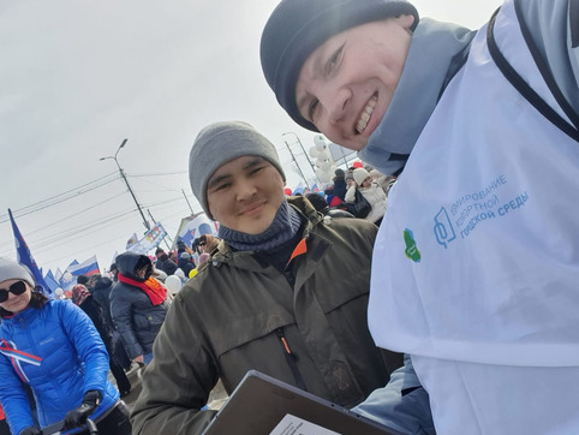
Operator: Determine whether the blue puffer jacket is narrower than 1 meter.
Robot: Yes.
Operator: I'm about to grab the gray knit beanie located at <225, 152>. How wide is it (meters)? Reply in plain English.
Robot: That'd be about 0.20 meters.
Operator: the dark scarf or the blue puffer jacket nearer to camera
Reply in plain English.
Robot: The dark scarf is in front.
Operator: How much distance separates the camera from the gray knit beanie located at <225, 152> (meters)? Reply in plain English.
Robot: About 1.29 meters.
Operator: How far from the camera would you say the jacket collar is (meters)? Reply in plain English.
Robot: 0.90 meters.
